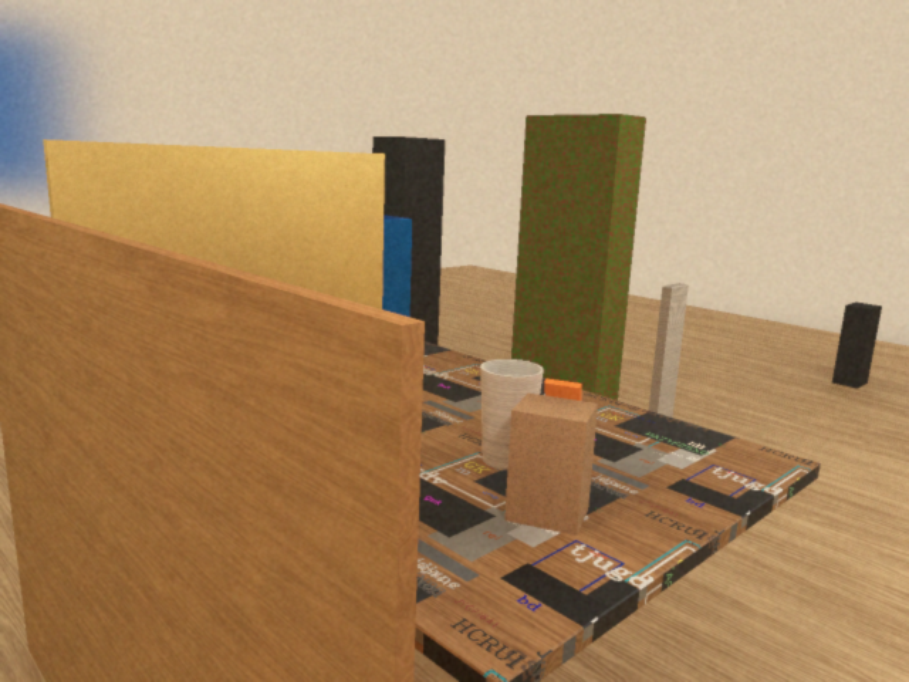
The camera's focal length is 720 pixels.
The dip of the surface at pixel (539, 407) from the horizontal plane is 1°.
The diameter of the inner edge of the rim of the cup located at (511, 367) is 4 inches.
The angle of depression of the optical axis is 14°.
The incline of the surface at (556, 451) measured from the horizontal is 90°.
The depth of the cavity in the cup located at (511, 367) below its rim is 6 inches.
